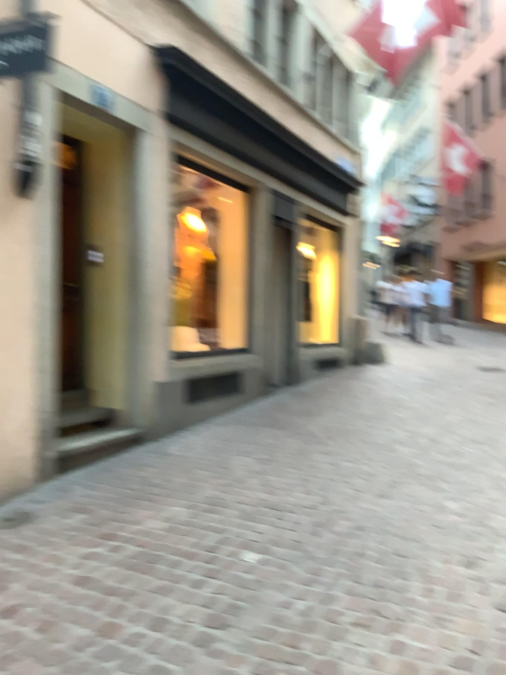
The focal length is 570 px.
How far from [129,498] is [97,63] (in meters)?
3.38

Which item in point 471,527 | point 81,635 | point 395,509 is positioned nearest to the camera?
point 81,635

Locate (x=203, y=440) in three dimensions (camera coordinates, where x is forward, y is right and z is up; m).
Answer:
(4.82, -0.42, -0.94)

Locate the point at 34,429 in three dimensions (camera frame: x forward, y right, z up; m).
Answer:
(3.97, -1.53, -0.70)

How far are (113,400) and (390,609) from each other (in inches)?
128

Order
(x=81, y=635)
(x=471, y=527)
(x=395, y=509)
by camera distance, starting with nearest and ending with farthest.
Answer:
1. (x=81, y=635)
2. (x=471, y=527)
3. (x=395, y=509)

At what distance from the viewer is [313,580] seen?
2469 mm

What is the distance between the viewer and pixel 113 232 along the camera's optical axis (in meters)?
4.90

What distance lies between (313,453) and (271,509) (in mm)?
1114

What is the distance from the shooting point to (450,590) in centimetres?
234

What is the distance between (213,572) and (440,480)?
1.77 meters

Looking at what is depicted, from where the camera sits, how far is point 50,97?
414cm

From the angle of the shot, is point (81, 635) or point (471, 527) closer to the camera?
point (81, 635)

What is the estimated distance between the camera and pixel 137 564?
2.66 meters

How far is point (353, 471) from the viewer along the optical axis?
388 cm

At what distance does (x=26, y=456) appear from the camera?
390 centimetres

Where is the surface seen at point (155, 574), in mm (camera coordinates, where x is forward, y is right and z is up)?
(2562, -437, -1107)

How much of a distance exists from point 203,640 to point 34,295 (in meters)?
2.71

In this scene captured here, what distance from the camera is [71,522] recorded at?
3182 millimetres

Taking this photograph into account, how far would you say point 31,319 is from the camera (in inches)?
155

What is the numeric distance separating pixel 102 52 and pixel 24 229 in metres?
1.78

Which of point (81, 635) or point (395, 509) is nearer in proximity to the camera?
point (81, 635)
